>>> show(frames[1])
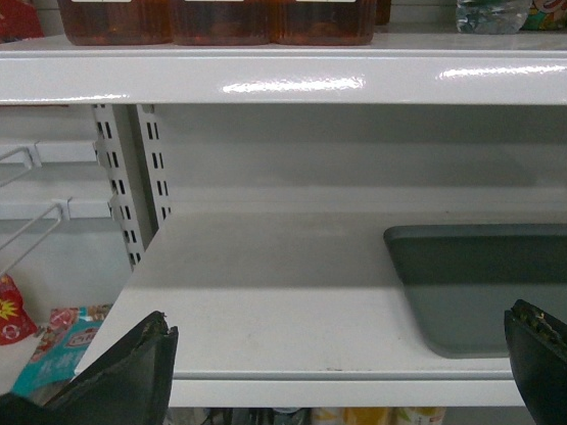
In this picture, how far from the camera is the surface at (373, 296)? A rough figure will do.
49 centimeters.
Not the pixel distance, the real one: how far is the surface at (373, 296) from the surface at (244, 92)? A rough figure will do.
32 centimeters.
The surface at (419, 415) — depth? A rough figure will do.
55 centimeters.
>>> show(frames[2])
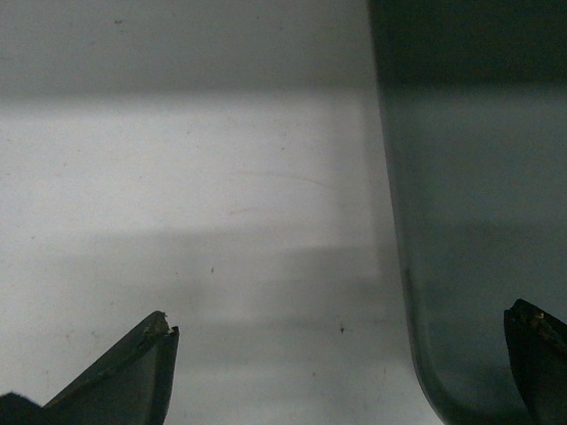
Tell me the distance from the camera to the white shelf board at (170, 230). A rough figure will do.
14 centimeters.
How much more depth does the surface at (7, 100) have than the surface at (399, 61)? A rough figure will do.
2 centimeters.
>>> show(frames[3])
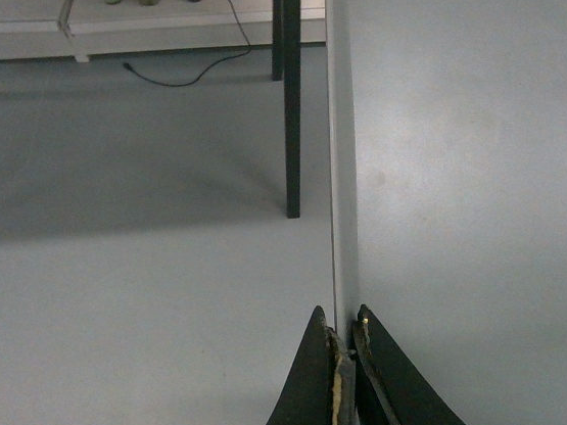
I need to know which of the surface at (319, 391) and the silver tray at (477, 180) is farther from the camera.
The silver tray at (477, 180).
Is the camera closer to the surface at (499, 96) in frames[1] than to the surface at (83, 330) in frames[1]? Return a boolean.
True
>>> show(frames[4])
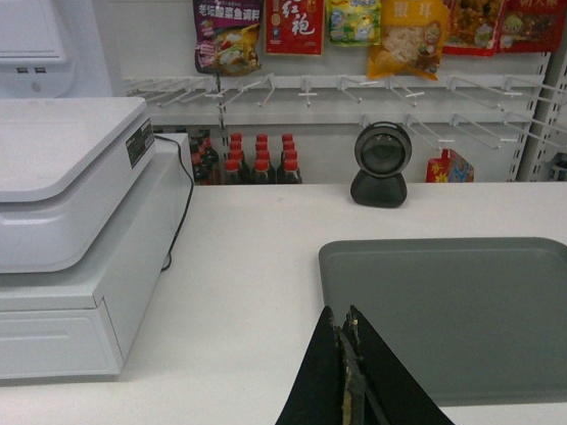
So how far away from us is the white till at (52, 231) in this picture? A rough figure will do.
32 centimeters.
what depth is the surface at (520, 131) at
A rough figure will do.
116 centimeters.
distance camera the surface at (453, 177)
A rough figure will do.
107 centimeters.
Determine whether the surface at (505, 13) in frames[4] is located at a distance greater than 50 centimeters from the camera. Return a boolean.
True
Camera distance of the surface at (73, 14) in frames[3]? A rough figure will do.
133 centimeters.
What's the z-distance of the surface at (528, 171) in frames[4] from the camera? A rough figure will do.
123 centimeters.
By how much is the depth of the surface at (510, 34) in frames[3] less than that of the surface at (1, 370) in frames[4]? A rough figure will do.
23 centimeters.
